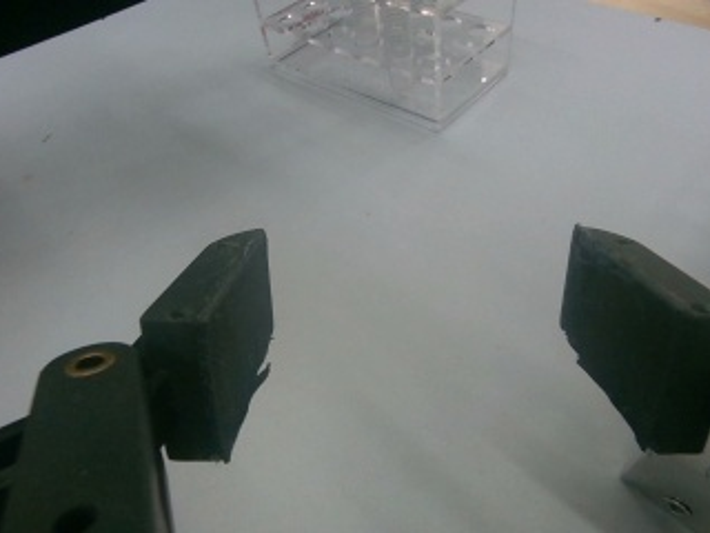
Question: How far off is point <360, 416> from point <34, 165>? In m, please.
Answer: Going straight from point <34, 165> to point <360, 416> covers 0.27m.

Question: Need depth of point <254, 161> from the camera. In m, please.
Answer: Measured from the camera, point <254, 161> is 0.29m away.

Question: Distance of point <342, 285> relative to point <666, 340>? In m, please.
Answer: Going straight from point <666, 340> to point <342, 285> covers 0.16m.

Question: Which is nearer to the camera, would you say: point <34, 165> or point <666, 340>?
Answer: Between point <34, 165> and point <666, 340>, the one that comes first in depth is point <666, 340>.

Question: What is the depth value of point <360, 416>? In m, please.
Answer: The distance between the lens and point <360, 416> is 0.18m.

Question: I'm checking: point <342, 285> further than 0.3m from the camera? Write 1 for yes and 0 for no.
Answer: 0

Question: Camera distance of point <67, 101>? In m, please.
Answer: Relative to the camera, point <67, 101> sits at a depth of 0.36m.

